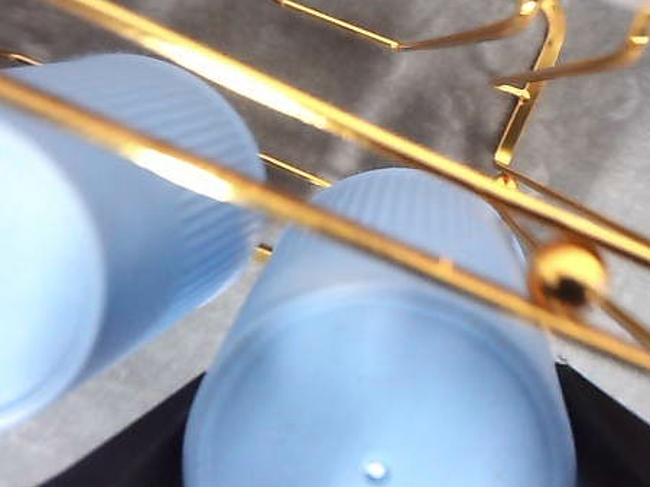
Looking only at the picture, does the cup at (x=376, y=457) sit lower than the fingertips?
yes
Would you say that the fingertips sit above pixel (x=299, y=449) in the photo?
yes
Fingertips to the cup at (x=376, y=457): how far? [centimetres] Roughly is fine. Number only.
3
